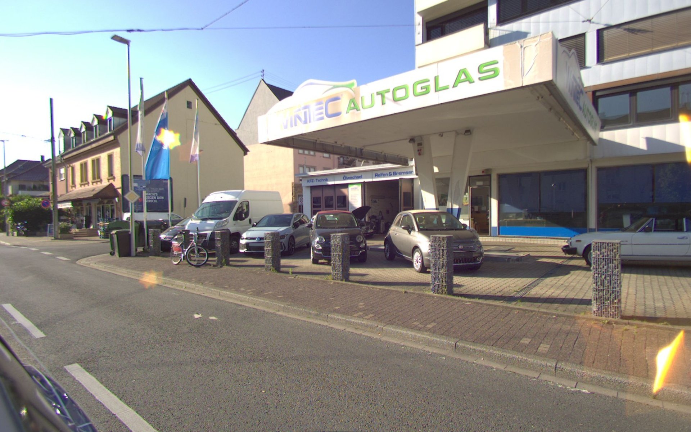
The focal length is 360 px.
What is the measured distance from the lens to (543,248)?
520 inches

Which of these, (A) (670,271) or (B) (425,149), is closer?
(A) (670,271)

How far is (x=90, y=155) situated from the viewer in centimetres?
3151

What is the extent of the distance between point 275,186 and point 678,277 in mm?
38980

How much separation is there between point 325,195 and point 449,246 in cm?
1833

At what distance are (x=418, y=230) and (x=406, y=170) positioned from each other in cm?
1128

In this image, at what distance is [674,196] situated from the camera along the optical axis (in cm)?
1266

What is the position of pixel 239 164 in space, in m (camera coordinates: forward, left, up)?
(35.59, 9.97, 4.85)

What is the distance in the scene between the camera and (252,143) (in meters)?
45.7

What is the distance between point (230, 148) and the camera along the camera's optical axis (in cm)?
3479

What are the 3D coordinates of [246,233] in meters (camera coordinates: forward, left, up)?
(12.22, 3.19, -0.63)

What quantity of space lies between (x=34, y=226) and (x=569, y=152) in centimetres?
4322

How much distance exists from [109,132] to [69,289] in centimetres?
2557

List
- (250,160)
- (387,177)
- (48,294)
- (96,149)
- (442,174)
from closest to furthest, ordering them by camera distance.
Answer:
(48,294)
(442,174)
(387,177)
(96,149)
(250,160)

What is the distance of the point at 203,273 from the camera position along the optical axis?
31.7 ft

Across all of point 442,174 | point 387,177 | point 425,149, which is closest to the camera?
point 425,149

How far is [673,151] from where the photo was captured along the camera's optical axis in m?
12.3

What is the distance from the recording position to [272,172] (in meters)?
43.3

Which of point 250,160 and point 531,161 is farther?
point 250,160

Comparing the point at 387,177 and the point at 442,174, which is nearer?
the point at 442,174

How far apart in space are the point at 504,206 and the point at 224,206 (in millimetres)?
12385

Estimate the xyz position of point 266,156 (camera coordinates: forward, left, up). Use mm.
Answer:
(44020, 9096, 6960)

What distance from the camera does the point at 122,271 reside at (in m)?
10.7
